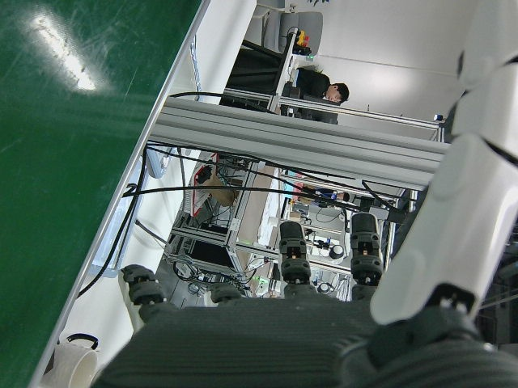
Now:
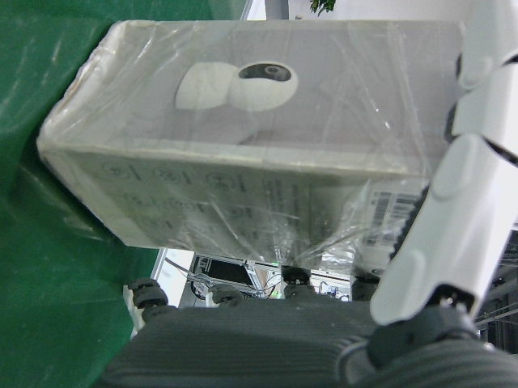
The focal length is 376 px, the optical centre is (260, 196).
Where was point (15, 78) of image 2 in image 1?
out of view
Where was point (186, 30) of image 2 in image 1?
out of view
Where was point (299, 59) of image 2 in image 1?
out of view
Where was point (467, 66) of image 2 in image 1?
moved
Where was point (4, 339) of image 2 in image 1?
out of view
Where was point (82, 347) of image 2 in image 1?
[38, 245]
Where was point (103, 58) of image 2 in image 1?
out of view
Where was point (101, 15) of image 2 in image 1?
out of view
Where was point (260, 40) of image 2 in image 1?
out of view
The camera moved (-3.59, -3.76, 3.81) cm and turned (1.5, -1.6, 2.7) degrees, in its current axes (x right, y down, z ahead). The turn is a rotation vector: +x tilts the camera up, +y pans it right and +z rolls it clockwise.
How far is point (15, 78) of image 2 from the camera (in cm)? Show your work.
Same point in image 1: out of view, so can't triangulate
Depth ≈ 15.4 cm
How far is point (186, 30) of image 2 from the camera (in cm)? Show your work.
Same point in image 1: out of view, so can't triangulate
Depth ≈ 18.2 cm
